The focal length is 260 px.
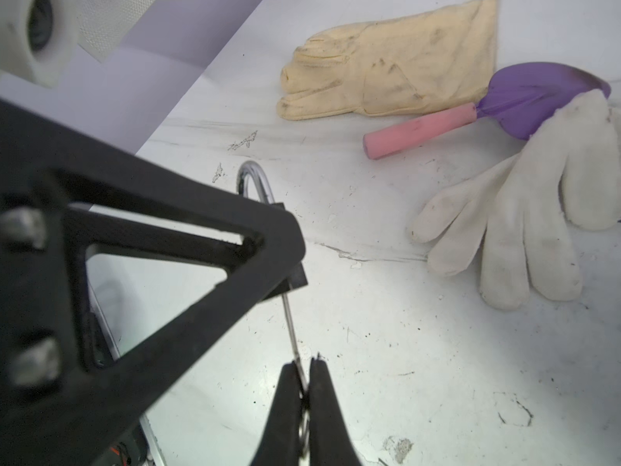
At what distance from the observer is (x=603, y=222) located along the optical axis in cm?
20.8

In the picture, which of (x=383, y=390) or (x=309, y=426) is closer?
(x=309, y=426)

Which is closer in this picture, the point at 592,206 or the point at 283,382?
the point at 283,382

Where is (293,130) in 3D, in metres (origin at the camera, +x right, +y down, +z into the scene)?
(-0.022, -0.125, 0.335)

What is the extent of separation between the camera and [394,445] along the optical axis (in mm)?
214

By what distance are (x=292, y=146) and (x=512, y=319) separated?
27.2 cm

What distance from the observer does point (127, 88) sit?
40.3 cm

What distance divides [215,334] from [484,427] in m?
0.234

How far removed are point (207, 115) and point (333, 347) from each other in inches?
14.10

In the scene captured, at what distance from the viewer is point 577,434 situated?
7.34 inches

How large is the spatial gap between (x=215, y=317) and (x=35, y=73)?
0.097 m

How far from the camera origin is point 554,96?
227 mm

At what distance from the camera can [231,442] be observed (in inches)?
9.92

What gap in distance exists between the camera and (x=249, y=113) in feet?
1.210

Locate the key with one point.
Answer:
(291, 322)

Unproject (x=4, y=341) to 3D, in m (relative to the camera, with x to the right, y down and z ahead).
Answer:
(-0.044, 0.015, 0.037)

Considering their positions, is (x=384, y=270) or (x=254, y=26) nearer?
(x=384, y=270)

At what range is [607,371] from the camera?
190 millimetres
